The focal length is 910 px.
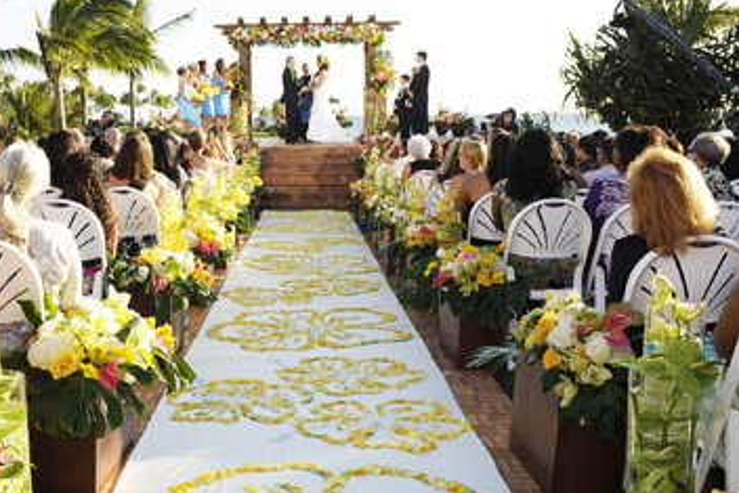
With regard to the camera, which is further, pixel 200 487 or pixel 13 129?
pixel 13 129

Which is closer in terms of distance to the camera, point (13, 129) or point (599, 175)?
point (599, 175)

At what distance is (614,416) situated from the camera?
10.7 feet

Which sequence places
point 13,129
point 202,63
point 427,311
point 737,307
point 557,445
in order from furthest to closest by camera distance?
point 13,129, point 202,63, point 427,311, point 557,445, point 737,307

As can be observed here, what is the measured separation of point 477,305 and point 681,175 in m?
2.20

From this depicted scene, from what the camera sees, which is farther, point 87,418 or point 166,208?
point 166,208

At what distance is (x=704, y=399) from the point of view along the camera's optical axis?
2.72 m

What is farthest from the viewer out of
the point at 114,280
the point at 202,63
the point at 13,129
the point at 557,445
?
the point at 13,129

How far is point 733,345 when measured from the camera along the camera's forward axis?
279 cm

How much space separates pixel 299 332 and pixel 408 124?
11.3 meters

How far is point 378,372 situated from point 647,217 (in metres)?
2.33

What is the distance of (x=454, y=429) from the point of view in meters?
4.36

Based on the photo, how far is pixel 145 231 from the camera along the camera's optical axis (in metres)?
5.75

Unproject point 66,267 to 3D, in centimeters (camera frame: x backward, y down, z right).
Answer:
(-346, 8, -118)

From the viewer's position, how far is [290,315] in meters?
6.90

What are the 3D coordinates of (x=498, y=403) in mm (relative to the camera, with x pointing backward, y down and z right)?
(-4823, 828, 674)

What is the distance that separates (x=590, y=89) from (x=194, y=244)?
16.4m

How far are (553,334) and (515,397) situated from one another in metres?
0.78

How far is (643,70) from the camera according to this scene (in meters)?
20.2

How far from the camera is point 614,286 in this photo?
3.68 meters

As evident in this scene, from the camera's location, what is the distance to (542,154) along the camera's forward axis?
542 cm

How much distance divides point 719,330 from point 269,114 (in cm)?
2469

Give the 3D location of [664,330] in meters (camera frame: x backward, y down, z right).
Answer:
(-2.43, 0.22, 0.76)
